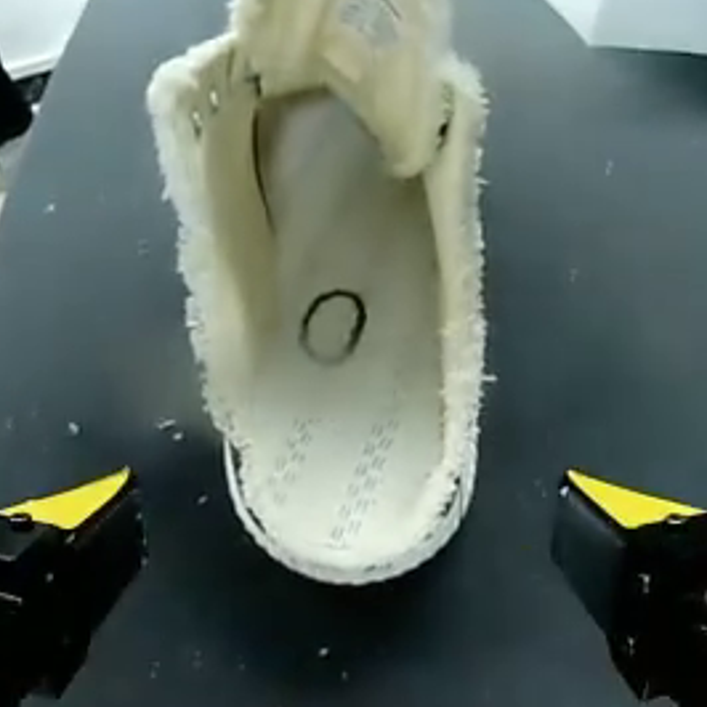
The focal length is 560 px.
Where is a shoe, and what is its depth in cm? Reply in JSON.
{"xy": [317, 134], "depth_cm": 26.8}
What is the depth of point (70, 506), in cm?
9.1
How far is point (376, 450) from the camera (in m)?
0.17
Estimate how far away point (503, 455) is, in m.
0.18
